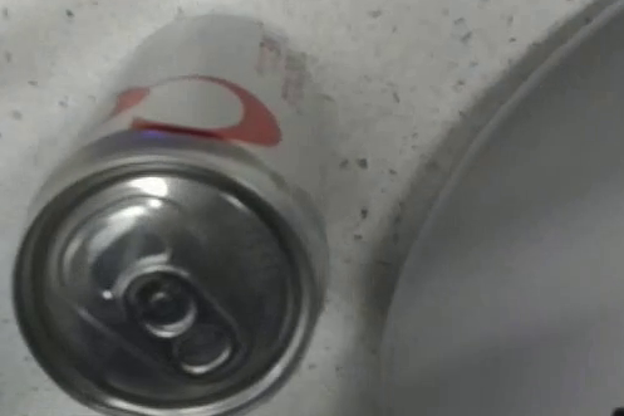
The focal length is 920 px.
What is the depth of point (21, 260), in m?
0.159
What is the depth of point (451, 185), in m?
0.233
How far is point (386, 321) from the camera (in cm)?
26.0
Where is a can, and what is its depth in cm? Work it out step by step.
Pixel: (170, 277)
Edge pixels: (49, 176), (327, 260)
Size in pixels = √((327 - 49)² + (260 - 176)²) = 290 px
Physical size ≈ 5.0 cm
Depth = focal length × physical size / size in pixels = 920 × 5.0 / 290 = 15.9 cm
